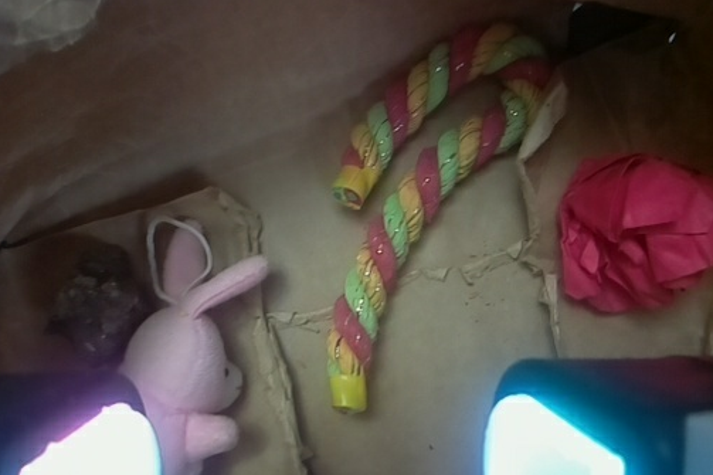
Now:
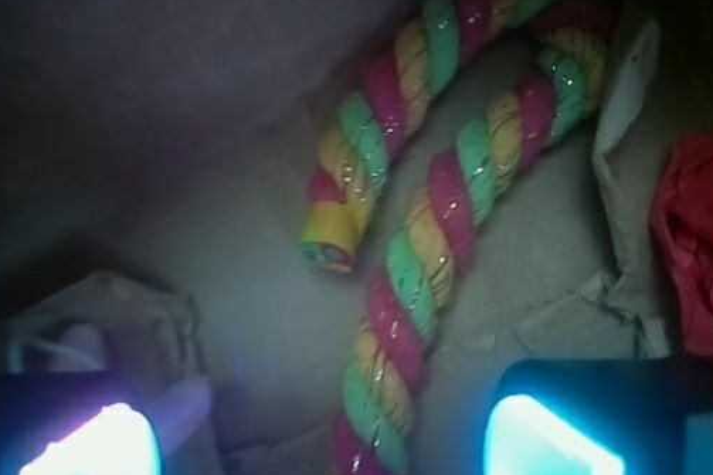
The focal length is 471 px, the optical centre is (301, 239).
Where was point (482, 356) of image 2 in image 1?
[436, 280]
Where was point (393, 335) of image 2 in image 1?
[379, 251]
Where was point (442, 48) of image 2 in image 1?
[437, 82]
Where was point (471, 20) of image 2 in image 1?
[457, 67]
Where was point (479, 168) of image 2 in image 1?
[448, 159]
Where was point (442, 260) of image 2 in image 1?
[416, 211]
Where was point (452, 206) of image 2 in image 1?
[427, 180]
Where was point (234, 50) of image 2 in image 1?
[310, 67]
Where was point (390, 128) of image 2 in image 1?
[397, 127]
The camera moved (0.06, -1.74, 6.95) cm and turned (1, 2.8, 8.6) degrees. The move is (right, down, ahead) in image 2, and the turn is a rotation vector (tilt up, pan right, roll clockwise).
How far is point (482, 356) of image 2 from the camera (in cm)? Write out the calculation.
Match in image 1: (436, 280)
Lens distortion: small
Without the rotation = (436, 280) rotated by (-1, -2.8, -8.6) degrees = (417, 269)
Shift in y = 269 − 356 = -87 px
Pixels from centre = 269 − 239 = 30 px
Depth = (focal length × move down − pixels from centre × move ahead) / shift = (471 × (-1.74) − 30 × 6.95) / (-87) = (-819.54 − 208.5) / (-87) = -1028.04 / (-87) = 11.8 cm
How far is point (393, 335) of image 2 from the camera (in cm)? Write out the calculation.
Match in image 1: (379, 251)
Lens distortion: small
Without the rotation = (379, 251) rotated by (-1, -2.8, -8.6) degrees = (357, 249)
Shift in y = 249 − 335 = -86 px
Pixels from centre = 249 − 239 = 10 px
Depth = (focal length × move down − pixels from centre × move ahead) / shift = (471 × (-1.74) − 10 × 6.95) / (-86) = (-819.54 − 69.5) / (-86) = -889.04 / (-86) = 10.3 cm
